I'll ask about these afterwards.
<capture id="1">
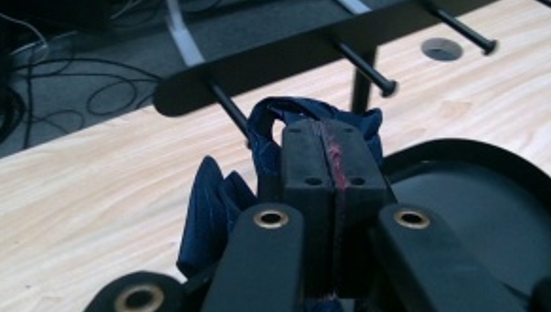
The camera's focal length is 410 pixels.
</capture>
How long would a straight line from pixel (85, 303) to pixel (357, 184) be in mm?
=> 297 mm
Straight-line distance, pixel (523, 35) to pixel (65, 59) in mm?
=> 1611 mm
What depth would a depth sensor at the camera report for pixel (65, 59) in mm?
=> 1610 mm
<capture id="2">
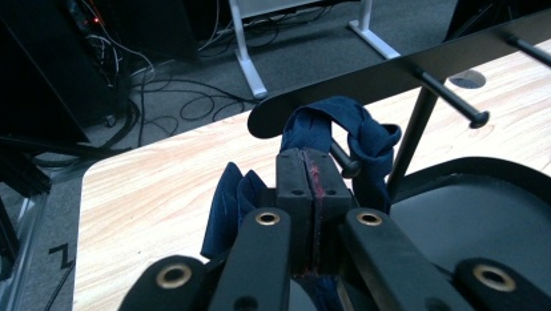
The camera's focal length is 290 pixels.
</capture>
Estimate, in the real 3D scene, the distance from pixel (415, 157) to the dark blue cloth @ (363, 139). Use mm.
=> 272 mm
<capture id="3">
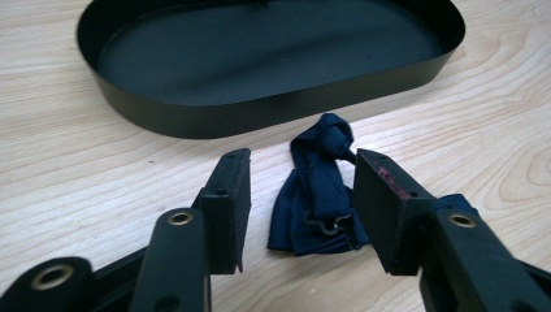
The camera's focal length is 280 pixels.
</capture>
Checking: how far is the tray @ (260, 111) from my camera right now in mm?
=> 167 mm
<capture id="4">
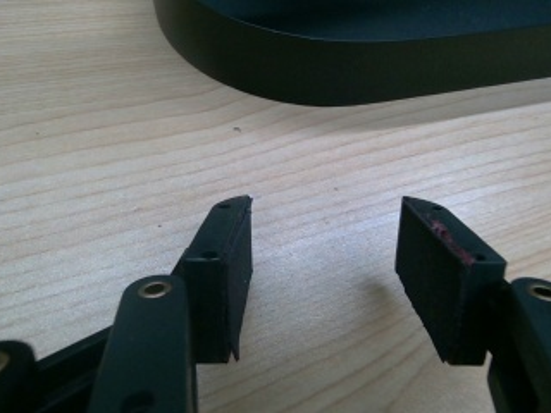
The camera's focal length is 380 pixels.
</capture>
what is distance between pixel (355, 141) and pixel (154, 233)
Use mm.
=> 79 mm
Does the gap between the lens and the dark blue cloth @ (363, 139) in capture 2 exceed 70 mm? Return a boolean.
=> true
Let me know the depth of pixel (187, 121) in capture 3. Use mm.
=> 158 mm
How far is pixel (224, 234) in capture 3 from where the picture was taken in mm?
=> 76 mm
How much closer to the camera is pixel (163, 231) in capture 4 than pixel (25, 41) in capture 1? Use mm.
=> 1547 mm
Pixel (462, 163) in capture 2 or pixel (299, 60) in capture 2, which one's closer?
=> pixel (462, 163) in capture 2
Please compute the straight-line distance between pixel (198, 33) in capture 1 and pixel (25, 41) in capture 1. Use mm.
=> 709 mm
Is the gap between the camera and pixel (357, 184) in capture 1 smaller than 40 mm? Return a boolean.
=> false
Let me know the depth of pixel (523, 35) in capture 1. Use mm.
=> 505 mm
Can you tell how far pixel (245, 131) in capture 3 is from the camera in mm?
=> 179 mm
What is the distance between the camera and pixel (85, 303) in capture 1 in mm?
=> 313 mm
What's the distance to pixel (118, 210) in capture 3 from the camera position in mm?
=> 144 mm
